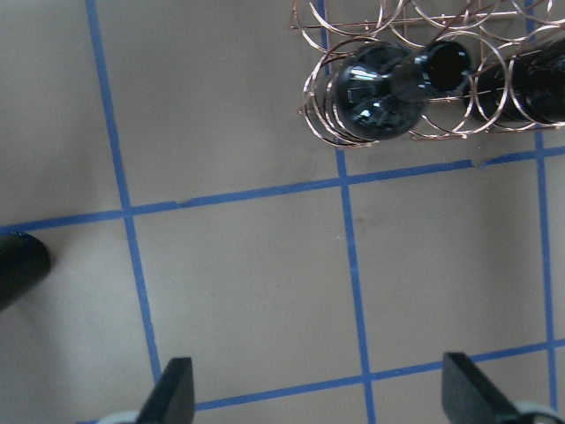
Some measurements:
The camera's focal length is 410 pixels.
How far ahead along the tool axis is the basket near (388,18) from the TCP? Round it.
12 in
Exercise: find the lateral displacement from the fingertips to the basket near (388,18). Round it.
4 in right
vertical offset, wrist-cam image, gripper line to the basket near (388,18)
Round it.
9 in up
